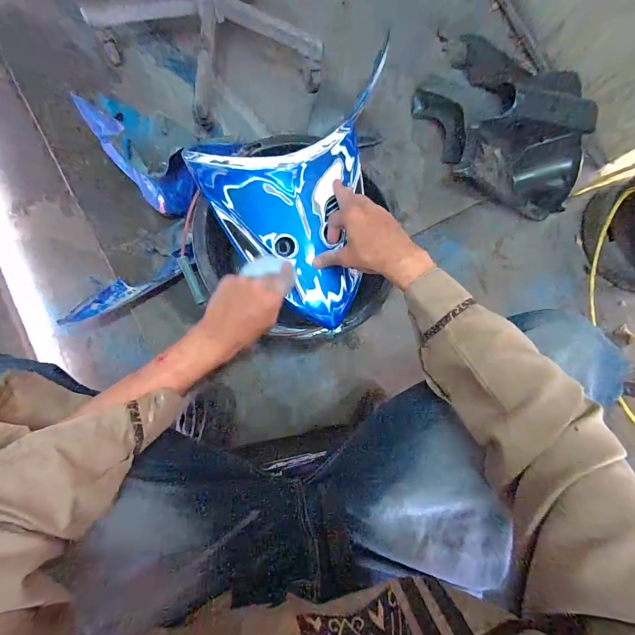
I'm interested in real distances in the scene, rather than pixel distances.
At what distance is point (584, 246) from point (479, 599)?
869 mm

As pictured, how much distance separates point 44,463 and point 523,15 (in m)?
1.419

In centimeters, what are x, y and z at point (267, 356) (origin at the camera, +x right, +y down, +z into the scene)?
(-11.5, 9.1, 75.2)

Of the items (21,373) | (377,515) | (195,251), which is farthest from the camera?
(195,251)

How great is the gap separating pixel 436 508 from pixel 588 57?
116.6cm

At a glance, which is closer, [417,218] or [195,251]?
[195,251]

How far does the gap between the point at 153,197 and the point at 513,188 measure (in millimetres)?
852

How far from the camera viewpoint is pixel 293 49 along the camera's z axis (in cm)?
79.1

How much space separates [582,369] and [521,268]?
607mm

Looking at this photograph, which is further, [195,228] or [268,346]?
[268,346]

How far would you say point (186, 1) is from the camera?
0.790 m

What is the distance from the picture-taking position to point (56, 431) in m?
0.282

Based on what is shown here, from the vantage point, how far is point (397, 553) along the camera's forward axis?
36.2 centimetres

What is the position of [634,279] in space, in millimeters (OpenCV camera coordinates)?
(782, -95, 808)

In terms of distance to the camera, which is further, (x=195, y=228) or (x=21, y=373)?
(x=195, y=228)

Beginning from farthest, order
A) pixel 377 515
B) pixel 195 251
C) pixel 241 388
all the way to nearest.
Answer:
pixel 241 388, pixel 195 251, pixel 377 515

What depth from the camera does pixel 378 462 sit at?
1.350ft

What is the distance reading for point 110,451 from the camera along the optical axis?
0.295 meters

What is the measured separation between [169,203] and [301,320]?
440mm

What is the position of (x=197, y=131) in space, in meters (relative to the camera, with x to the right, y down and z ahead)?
(-0.282, -0.438, 0.772)

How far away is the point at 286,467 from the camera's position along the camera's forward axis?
42.9 cm

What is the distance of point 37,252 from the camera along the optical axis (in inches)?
29.65

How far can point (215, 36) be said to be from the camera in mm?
746
